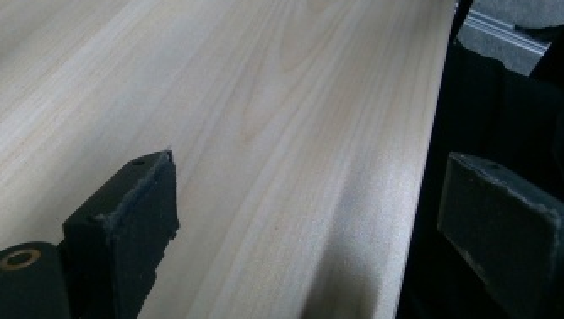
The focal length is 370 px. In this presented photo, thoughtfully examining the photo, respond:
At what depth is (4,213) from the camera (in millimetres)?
115

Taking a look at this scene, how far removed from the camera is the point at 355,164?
0.474 ft

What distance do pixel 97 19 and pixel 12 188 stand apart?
0.266ft

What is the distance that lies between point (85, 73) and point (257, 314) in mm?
113

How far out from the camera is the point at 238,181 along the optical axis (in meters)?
0.133

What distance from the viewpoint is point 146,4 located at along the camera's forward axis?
0.166m

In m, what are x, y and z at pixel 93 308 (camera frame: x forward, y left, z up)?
(0.066, 0.034, -0.027)

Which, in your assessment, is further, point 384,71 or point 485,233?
point 384,71

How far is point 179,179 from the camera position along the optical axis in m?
0.130

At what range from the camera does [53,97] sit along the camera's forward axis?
0.137 metres

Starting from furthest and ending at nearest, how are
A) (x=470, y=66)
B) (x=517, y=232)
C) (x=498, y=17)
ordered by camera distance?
(x=498, y=17) > (x=470, y=66) > (x=517, y=232)

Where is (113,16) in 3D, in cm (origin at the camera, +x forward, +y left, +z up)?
(16.0, 7.5, 6.4)

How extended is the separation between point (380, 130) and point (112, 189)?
0.112 meters

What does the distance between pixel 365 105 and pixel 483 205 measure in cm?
8.5

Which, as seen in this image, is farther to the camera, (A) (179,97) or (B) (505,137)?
(B) (505,137)

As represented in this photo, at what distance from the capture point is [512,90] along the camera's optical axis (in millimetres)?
303

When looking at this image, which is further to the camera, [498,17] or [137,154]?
[498,17]

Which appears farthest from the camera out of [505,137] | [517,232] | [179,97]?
[505,137]

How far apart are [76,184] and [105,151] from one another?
0.049 feet

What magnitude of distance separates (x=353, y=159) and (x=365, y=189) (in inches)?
0.52

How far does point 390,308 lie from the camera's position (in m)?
0.121

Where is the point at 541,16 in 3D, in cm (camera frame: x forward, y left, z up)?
(132.7, -94.6, 52.5)

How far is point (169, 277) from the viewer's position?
114 mm
